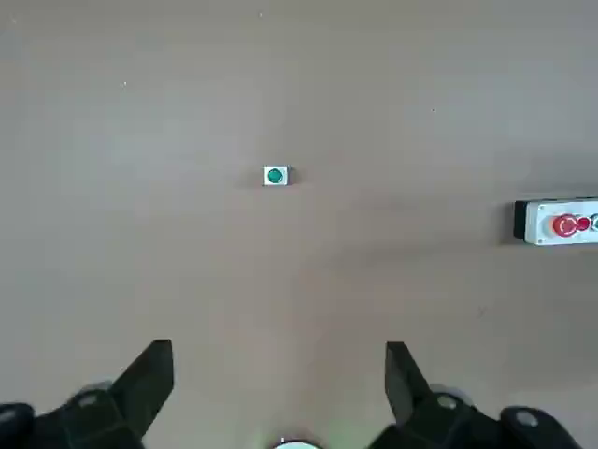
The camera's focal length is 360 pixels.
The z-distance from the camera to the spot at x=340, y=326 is 69.5 centimeters.
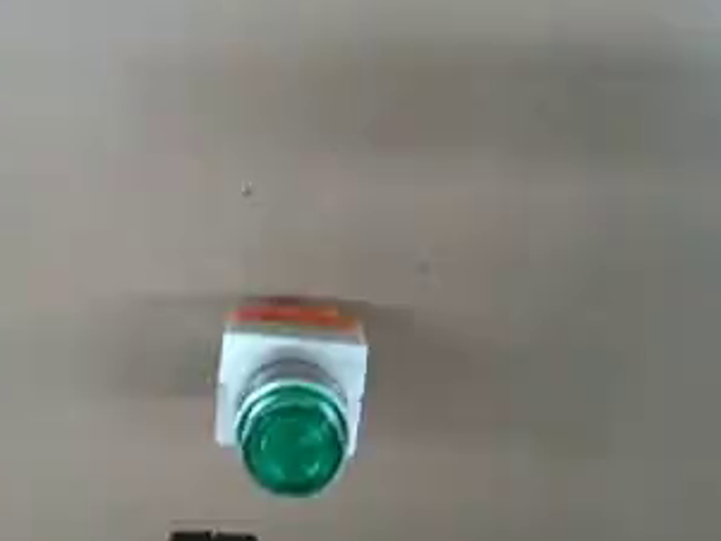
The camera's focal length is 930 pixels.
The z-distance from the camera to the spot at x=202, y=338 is 27.5 centimeters.
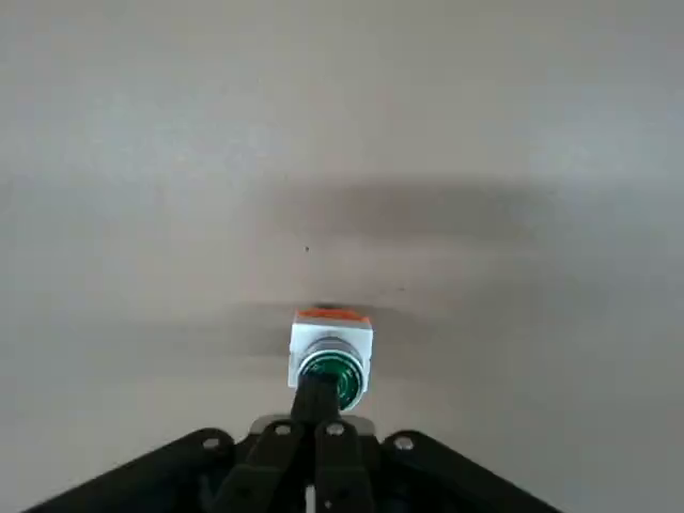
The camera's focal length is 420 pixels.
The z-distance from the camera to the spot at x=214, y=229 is 21.7 centimeters.
